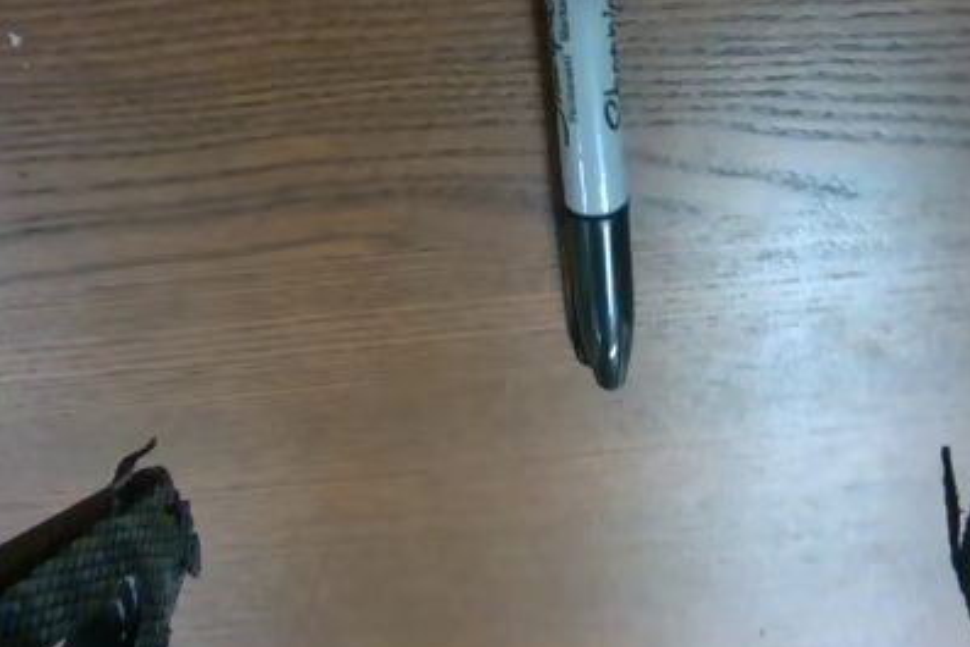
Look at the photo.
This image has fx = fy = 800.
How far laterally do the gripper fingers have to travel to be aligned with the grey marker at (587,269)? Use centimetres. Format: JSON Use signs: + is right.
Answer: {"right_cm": 0.2}
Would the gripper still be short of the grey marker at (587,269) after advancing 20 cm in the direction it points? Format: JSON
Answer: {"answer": false}
